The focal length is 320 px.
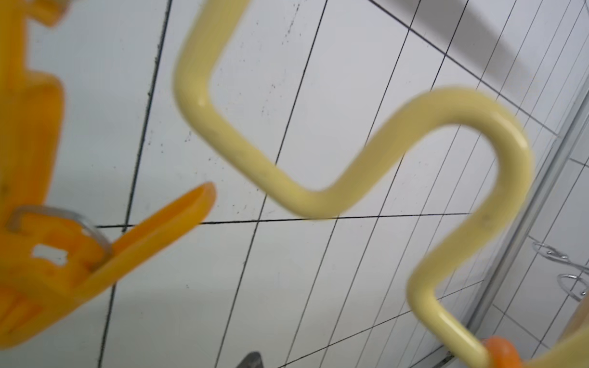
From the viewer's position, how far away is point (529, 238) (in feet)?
1.866

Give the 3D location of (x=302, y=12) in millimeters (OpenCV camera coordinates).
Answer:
(6, -92, 187)

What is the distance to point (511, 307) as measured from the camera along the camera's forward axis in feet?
1.946

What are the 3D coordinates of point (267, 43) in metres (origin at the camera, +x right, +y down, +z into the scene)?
(-0.013, -0.073, 0.186)

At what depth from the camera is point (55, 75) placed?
0.153m

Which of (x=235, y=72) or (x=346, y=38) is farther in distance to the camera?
(x=346, y=38)

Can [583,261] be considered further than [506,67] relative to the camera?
Yes

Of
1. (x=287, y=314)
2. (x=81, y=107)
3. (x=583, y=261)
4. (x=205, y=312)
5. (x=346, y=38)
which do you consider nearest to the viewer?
(x=81, y=107)

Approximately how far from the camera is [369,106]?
0.799ft

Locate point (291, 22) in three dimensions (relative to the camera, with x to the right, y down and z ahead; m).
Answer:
(0.000, -0.086, 0.187)

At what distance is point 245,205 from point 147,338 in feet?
0.319

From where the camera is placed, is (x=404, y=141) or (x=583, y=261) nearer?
(x=404, y=141)

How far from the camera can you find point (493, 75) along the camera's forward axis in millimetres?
315

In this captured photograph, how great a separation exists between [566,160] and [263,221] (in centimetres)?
60.0

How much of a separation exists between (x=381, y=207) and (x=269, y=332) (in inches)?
5.74

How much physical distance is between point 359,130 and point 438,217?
0.674 ft

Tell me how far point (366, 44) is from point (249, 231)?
0.147m

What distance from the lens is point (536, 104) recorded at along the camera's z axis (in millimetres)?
406

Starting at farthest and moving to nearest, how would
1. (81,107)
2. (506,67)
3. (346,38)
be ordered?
(506,67) > (346,38) > (81,107)

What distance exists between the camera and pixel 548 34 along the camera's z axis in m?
0.343

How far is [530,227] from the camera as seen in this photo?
565mm

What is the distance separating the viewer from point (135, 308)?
0.218 metres

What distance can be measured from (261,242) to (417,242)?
0.225 m
